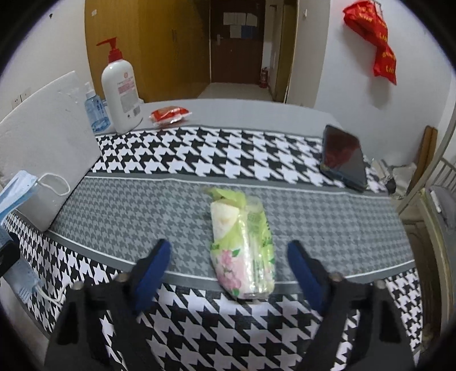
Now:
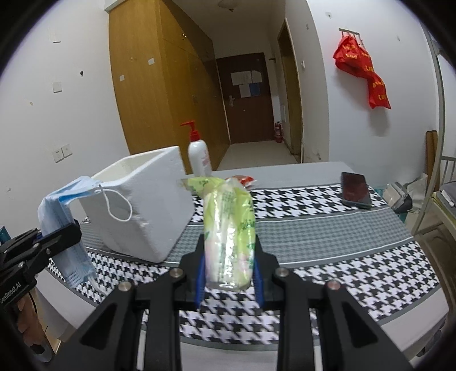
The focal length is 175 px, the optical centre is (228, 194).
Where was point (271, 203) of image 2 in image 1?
[200, 148]
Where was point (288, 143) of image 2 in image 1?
[272, 90]
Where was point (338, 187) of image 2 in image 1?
[318, 144]
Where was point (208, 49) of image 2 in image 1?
out of view
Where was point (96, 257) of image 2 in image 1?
[14, 219]
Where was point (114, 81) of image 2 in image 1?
[86, 16]
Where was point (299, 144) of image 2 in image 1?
[283, 92]
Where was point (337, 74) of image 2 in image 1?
[342, 29]
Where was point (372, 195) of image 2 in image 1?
[368, 170]
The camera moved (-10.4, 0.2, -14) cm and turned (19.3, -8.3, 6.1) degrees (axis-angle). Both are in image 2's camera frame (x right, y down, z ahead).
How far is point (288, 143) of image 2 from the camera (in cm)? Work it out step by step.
Same point in image 1: (272, 90)
Lens distortion: too large to triangulate
Depth by eye ≈ 298.6 cm
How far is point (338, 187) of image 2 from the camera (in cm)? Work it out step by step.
Same point in image 1: (318, 144)
Lens distortion: too large to triangulate
Depth by eye ≈ 39.2 cm
